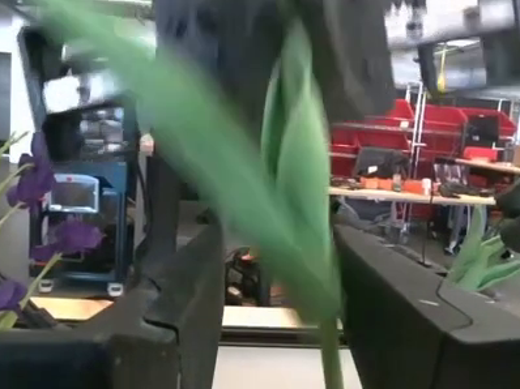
Input: How close are the fingertips to the stem at (58,256), distance-wise, in cm?
Output: 20.9 cm
